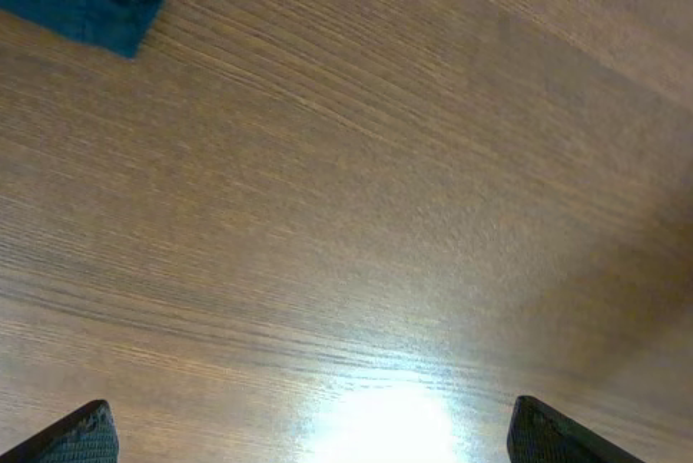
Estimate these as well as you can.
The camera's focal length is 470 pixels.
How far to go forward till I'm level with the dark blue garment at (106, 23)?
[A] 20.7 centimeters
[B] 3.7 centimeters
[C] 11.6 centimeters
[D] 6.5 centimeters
[A] 20.7 centimeters
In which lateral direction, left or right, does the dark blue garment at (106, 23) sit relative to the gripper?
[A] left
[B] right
[A] left
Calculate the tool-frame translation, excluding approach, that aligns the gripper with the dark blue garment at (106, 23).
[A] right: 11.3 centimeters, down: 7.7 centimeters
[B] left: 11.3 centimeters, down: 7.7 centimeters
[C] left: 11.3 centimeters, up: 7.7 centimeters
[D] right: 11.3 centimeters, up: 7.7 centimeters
[C] left: 11.3 centimeters, up: 7.7 centimeters
